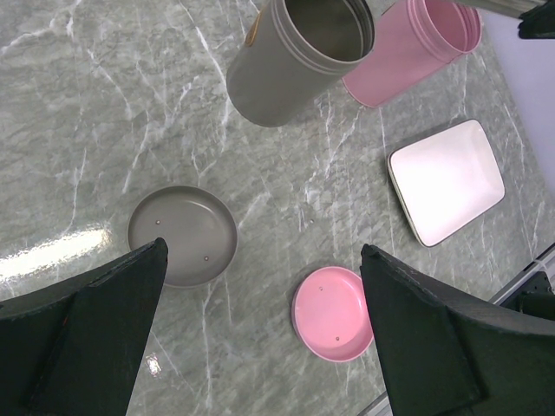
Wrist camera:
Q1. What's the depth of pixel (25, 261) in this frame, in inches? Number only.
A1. 12.2

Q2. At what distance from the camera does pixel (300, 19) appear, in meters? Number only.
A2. 0.373

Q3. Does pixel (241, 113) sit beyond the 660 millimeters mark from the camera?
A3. no

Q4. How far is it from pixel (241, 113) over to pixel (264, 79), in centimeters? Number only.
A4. 7.7

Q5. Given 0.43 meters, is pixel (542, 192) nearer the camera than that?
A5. no

